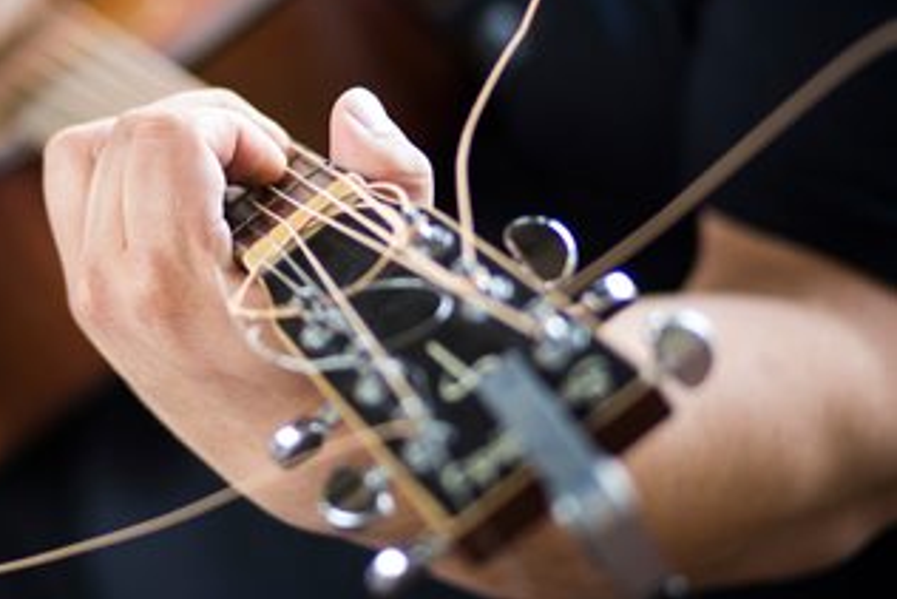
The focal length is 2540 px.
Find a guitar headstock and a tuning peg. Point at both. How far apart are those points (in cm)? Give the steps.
Guitar headstock: pixel (427, 353), depth ≈ 73.0 cm
Tuning peg: pixel (401, 566), depth ≈ 70.1 cm
Difference across the image ≈ 5.8 cm
Depth difference = 73.0 − 70.1 = 2.9 cm
Total distance = √(difference across the image² + depth difference²) = √(5.8² + 2.9²) = 6.5 cm
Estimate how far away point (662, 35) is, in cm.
104.0
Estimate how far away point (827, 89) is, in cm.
89.7
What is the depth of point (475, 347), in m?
0.723
